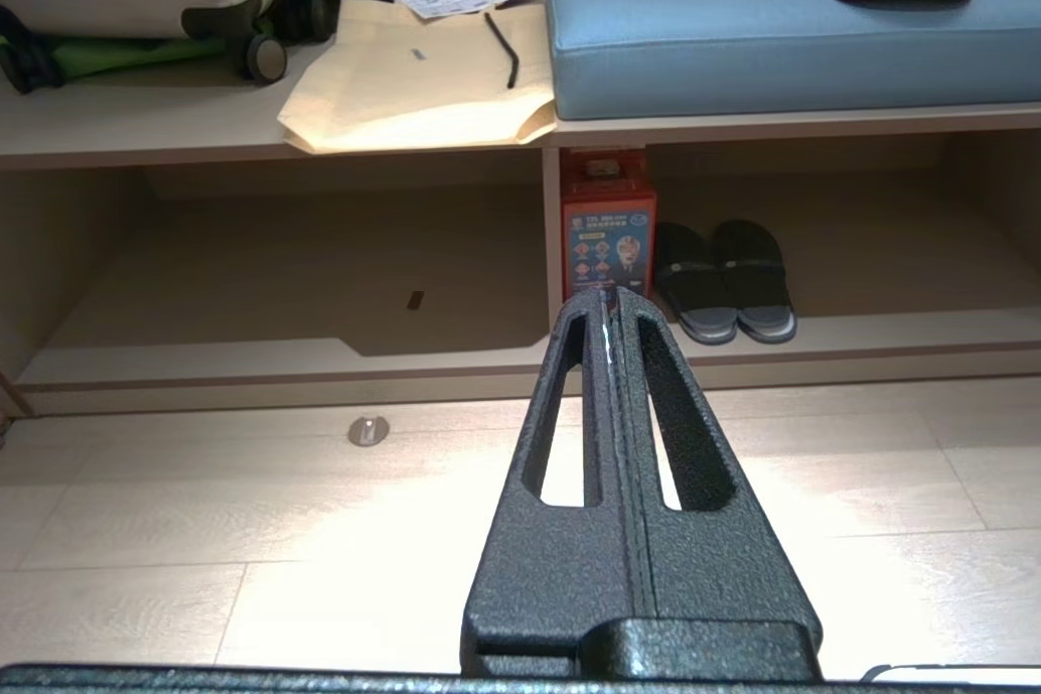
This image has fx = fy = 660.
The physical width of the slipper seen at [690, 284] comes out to 95mm.
